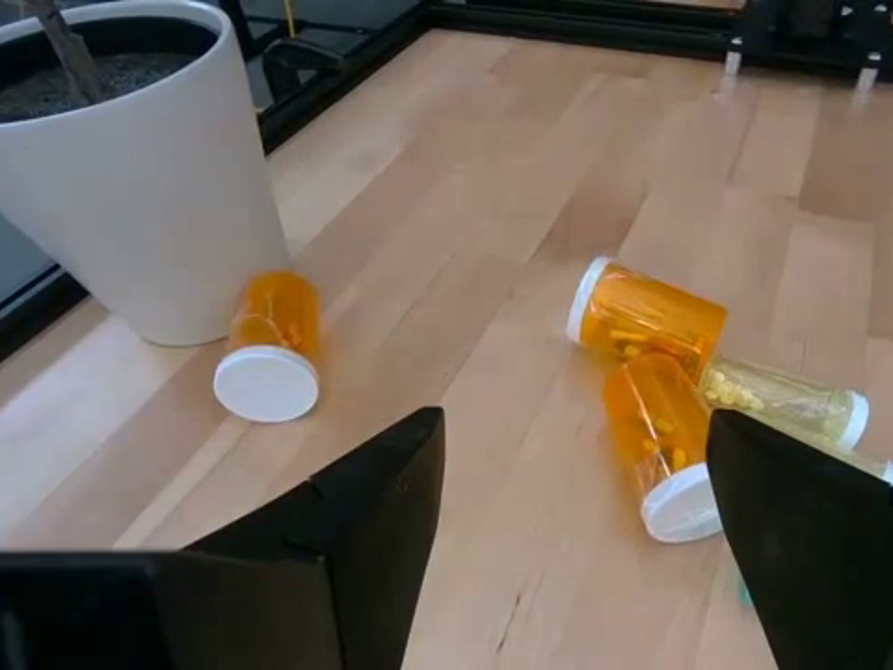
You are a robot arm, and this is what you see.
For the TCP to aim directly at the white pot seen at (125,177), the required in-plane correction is 17.4 centimetres to the left and 3.5 centimetres up.
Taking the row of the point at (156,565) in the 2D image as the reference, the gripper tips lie above it.
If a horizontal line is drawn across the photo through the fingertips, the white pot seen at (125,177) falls above it.
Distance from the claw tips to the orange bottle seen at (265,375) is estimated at 20.6 centimetres.
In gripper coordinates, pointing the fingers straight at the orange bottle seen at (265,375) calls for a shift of 12.7 centimetres to the left and 5.2 centimetres down.
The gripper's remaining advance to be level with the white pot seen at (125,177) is 15.8 centimetres.
